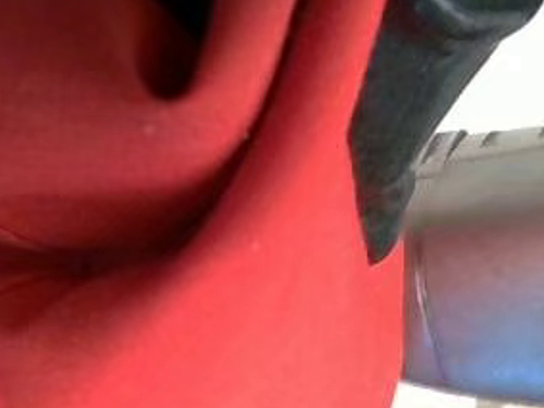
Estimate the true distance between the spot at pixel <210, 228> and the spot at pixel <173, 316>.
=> 0.7 cm
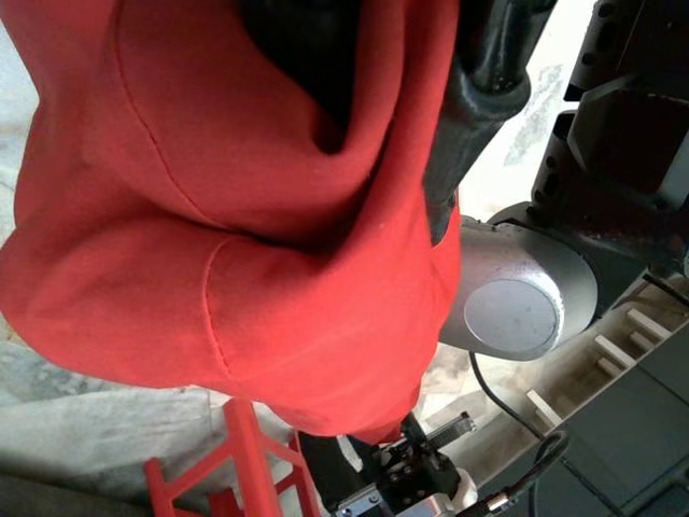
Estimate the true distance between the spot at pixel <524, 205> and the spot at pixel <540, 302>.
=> 8.3 cm
